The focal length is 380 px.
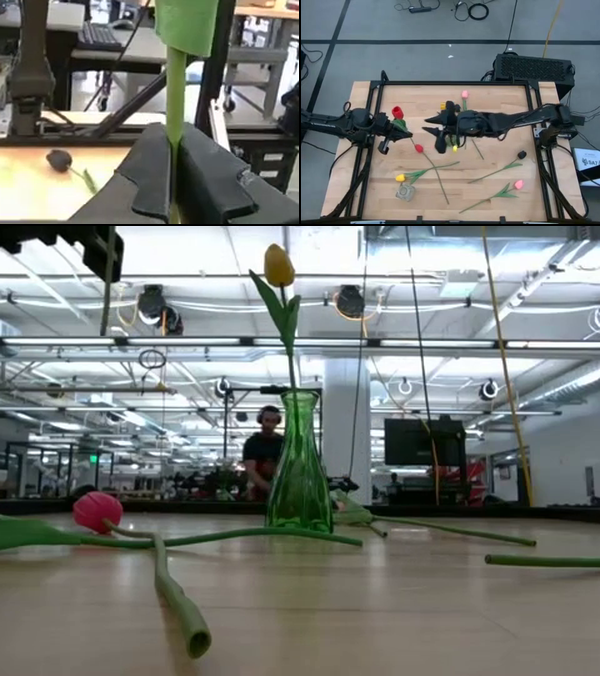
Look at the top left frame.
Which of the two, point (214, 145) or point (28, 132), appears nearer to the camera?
point (214, 145)

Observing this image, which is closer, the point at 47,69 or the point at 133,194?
the point at 133,194

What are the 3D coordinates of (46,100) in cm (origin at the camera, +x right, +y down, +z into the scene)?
(-20.2, -2.3, 73.6)

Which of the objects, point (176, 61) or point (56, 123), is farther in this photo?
point (56, 123)

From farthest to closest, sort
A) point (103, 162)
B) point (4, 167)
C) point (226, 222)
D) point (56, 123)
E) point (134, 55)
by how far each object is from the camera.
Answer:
point (134, 55) > point (56, 123) > point (103, 162) > point (4, 167) > point (226, 222)

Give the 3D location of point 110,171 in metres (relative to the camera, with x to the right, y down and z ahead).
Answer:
(-0.069, 0.104, 0.680)

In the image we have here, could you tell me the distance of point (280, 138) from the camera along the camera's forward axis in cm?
87.3

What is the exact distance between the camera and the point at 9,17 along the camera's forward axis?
1.175m

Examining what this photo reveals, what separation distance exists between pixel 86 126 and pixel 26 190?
224 mm

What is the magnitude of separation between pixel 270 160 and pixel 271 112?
2378 mm

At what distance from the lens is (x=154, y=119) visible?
905 mm

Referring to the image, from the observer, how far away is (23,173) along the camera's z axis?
0.640 metres

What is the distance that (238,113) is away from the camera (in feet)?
11.365

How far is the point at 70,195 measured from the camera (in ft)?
1.973

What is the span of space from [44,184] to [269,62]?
258.3cm

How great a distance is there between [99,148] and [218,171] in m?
0.690

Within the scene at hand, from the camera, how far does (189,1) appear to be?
0.288 ft

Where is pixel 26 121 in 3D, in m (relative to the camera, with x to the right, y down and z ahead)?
(-0.233, 0.017, 0.713)

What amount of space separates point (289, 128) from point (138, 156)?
0.879 metres

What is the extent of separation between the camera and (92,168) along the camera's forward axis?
2.229ft

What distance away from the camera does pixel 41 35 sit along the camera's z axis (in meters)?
0.627

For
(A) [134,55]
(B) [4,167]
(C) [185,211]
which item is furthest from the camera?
(A) [134,55]

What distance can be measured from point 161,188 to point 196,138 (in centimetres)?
2.6
